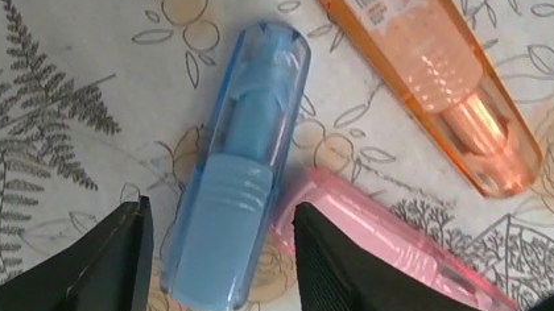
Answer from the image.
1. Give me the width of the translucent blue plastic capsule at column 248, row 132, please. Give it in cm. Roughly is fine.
2 cm.
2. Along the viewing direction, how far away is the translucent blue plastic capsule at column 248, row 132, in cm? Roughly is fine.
15 cm.
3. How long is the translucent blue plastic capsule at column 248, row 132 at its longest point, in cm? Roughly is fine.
8 cm.
